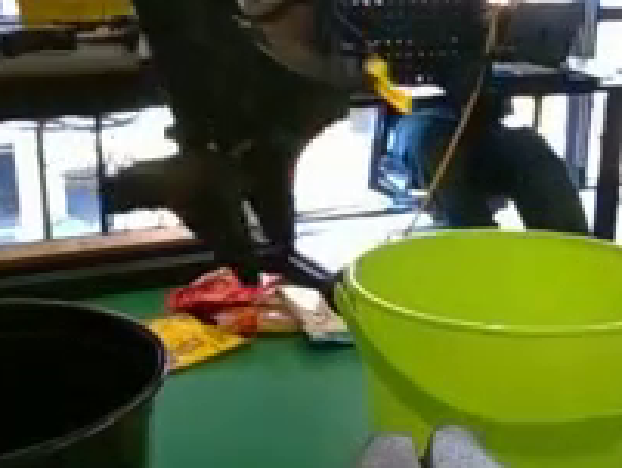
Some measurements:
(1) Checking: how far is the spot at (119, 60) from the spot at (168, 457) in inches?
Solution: Measured point to point, the spot at (119, 60) and the spot at (168, 457) are 28.8 inches apart.
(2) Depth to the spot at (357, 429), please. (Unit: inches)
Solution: Seen from the camera, the spot at (357, 429) lies at a depth of 21.0 inches.
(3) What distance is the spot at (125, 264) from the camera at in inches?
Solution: The camera sees the spot at (125, 264) at a depth of 32.7 inches.
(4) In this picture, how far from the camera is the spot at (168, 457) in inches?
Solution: The distance between the lens and the spot at (168, 457) is 19.9 inches.
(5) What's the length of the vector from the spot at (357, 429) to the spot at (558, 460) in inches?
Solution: A string stretched from the spot at (357, 429) to the spot at (558, 460) would measure 6.9 inches.
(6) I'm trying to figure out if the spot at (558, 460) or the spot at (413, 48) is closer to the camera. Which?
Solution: From the camera's viewpoint, the closer of the spot at (558, 460) and the spot at (413, 48) is the spot at (558, 460).
